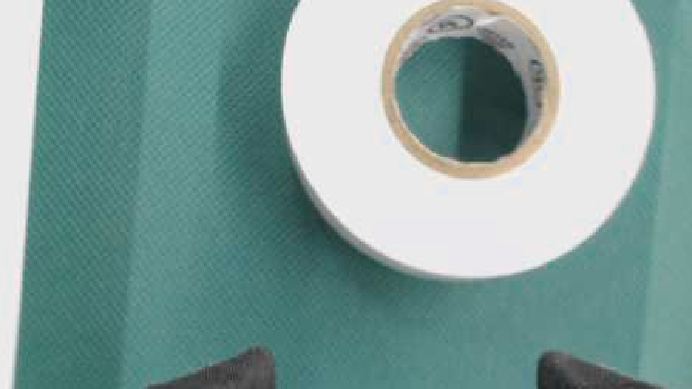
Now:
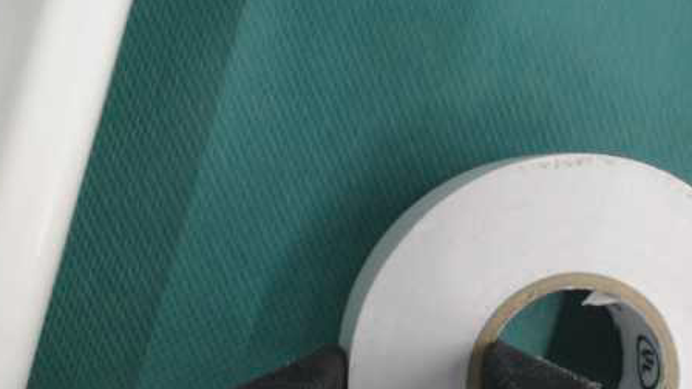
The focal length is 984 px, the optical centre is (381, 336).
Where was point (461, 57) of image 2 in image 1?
out of view
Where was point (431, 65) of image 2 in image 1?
out of view
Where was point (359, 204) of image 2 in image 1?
[274, 8]
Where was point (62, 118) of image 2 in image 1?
out of view
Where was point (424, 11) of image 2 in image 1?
out of view
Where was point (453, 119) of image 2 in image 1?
out of view
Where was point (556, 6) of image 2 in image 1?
out of view
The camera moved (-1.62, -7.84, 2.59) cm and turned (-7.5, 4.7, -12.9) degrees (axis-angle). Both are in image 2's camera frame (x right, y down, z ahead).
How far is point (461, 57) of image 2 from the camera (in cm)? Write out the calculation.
Same point in image 1: out of view, so can't triangulate
Estimated depth ≈ 16.8 cm
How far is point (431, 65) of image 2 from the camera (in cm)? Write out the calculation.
Same point in image 1: out of view, so can't triangulate
Estimated depth ≈ 16.7 cm
